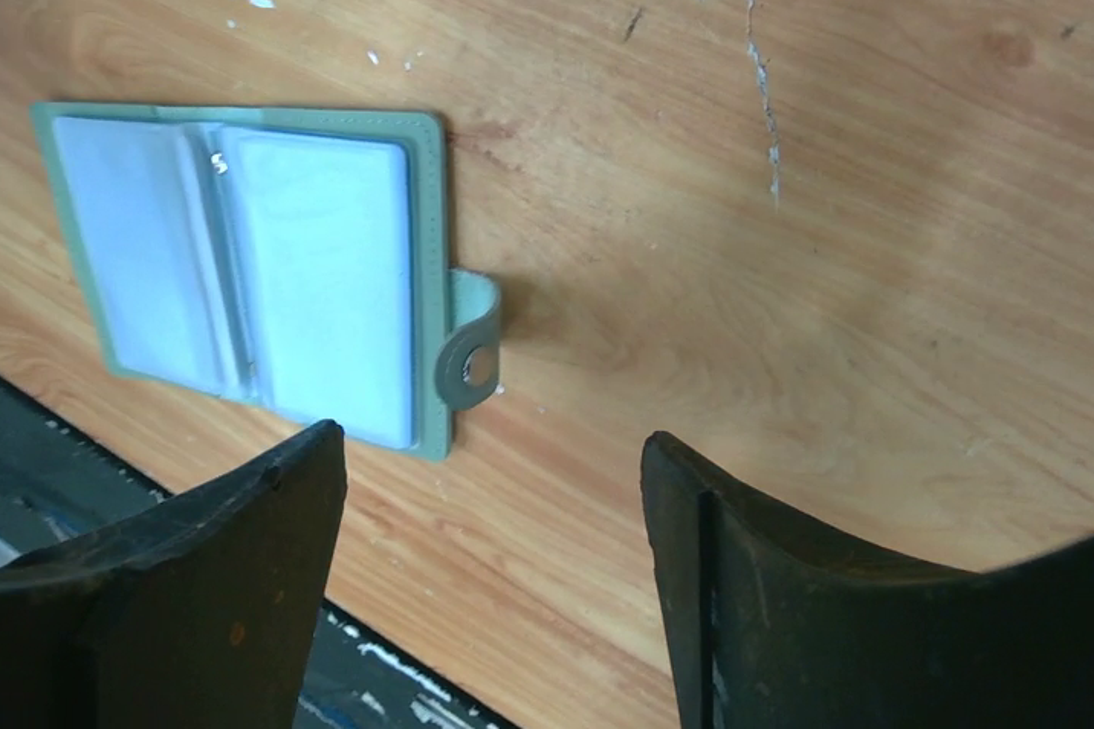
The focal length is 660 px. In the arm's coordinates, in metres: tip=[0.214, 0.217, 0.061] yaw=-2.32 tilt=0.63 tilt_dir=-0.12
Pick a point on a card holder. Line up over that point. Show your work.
Card holder: pixel (255, 220)
Where the gripper would land: (558, 368)
Gap right in the image ≈ -0.094 m
Gap up in the image ≈ 0.038 m
Image right, in the arm's axes = (cos(yaw), sin(yaw)) = (cos(-2.32), sin(-2.32)) = (-0.681, -0.732)
Image up, in the arm's axes = (-sin(yaw), cos(yaw)) = (0.732, -0.681)
Move = gap right × image right + gap up × image up = -0.094 × (-0.681, -0.732) + 0.038 × (0.732, -0.681) = (0.092, 0.043) m
New position = tip + move = (0.214, 0.217) + (0.092, 0.043) = (0.306, 0.260) m
Length of the move = √(0.092² + 0.043²) = 0.102 m
Lined up before the move (within 0.02 m)? 0.102 ≥ 0.02, so no
